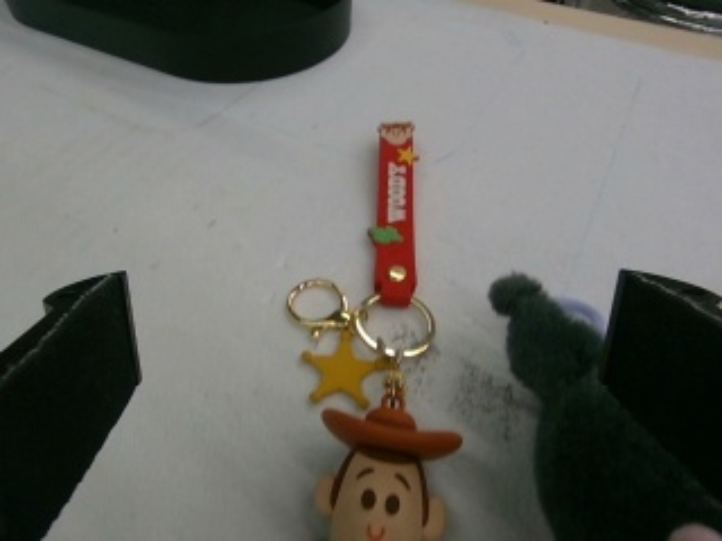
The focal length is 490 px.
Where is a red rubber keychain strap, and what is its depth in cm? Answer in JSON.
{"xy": [393, 231], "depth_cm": 21.1}
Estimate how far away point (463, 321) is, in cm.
18.9
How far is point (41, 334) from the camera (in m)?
0.07
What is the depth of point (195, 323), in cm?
19.0
